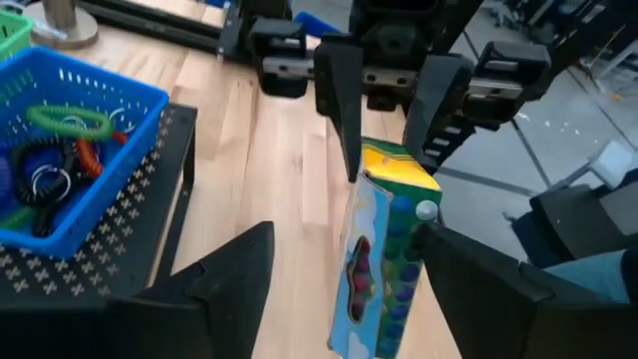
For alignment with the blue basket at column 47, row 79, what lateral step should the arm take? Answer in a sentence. Measured left/right from the fingertips, the blue basket at column 47, row 79 sits 24.3 centimeters to the left.
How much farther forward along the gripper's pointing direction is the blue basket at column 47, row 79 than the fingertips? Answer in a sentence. The axial distance from the jaws to the blue basket at column 47, row 79 is 18.7 centimeters.
